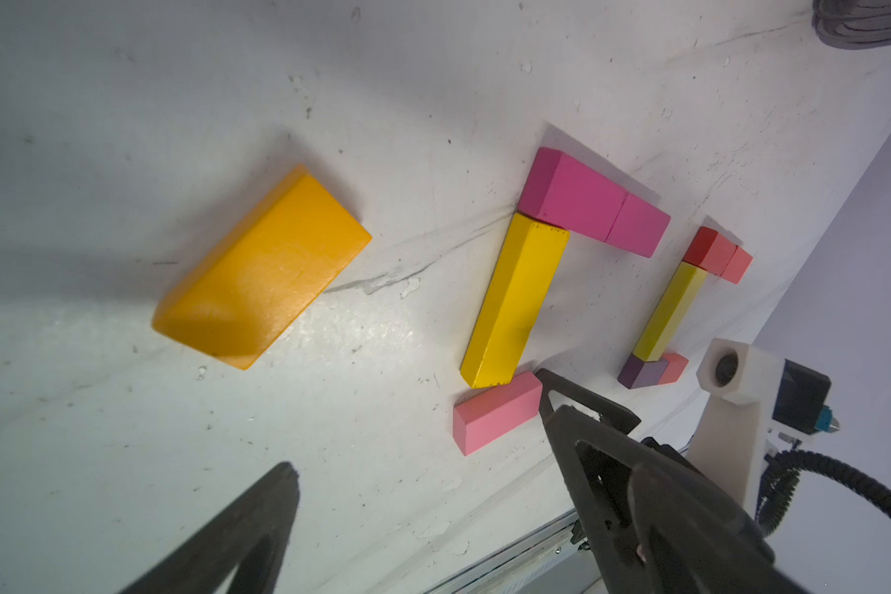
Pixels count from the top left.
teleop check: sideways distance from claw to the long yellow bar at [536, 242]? 3.3 centimeters right.
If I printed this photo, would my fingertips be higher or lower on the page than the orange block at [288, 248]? Lower.
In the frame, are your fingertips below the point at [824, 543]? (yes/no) No.
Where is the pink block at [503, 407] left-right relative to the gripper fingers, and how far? 2.2 centimeters right.
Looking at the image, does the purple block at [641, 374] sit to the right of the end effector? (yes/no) Yes.
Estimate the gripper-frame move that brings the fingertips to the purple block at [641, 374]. 16.1 centimeters right, 11.5 centimeters down, 18.1 centimeters forward.
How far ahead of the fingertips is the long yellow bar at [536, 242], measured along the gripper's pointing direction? About 9.0 centimeters.
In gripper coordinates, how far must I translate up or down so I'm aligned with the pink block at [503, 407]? 6.3 centimeters down.
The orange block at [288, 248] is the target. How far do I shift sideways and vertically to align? 5.4 centimeters left, 5.3 centimeters up.
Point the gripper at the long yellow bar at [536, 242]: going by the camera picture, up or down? Up.
